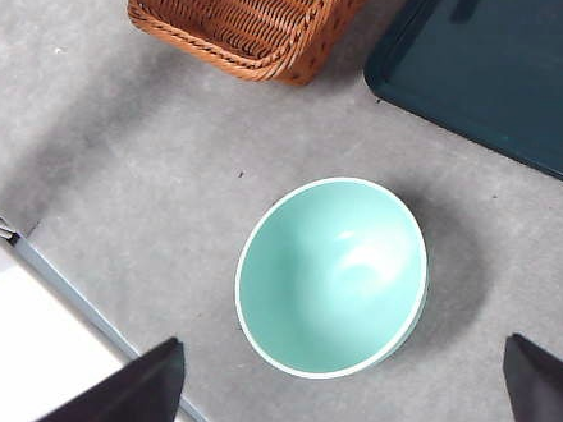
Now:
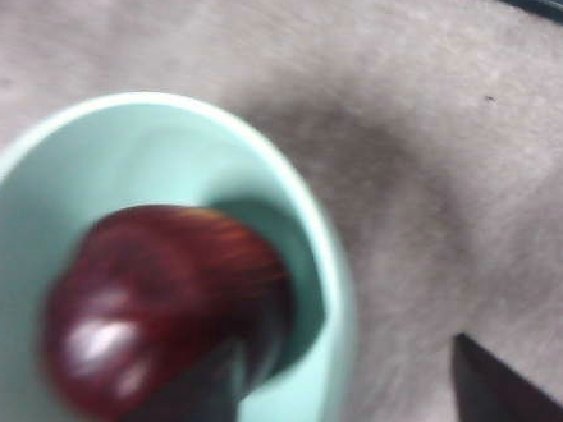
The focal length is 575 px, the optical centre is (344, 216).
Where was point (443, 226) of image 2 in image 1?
[470, 253]
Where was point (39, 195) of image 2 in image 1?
[285, 221]
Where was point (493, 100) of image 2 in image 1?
[496, 197]
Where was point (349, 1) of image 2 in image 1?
[430, 149]
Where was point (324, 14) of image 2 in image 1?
[417, 153]
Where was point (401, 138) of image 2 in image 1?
[452, 212]
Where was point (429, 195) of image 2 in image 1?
[464, 238]
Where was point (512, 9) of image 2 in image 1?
[507, 158]
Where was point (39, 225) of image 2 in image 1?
[281, 235]
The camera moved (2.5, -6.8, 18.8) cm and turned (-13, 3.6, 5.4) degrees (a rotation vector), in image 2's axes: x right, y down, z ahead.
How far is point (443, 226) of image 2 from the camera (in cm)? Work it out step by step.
Match in image 1: (470, 253)
Lens distortion: small
Corrected for the turn = (470, 253) rotated by (13, -3.6, -5.4) degrees = (431, 112)
Disparity in y = 112 - 226 = -114 px
Pixels from centre = 112 - 216 = -104 px
Depth = (focal length · move down - pixels from centre · move ahead) / disparity = (575 · (-6.8) - (-104) · 18.8) / (-114) = (-3910 - (-1955.2)) / (-114) = -1954.8 / (-114) = 17.1 cm
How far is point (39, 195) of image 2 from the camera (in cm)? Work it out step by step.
Match in image 1: (285, 221)
Lens distortion: small
Corrected for the turn = (285, 221) rotated by (13, -3.6, -5.4) degrees = (241, 96)
Disparity in x = 241 - 39 = 202 px
Pixels from centre = 241 - 344 = -103 px
Depth = (focal length · move right - pixels from centre · move ahead) / disparity = (575 · 2.5 - (-103) · 18.8) / 202 = (1437.5 - (-1936.4)) / 202 = 3373.9 / 202 = 16.7 cm
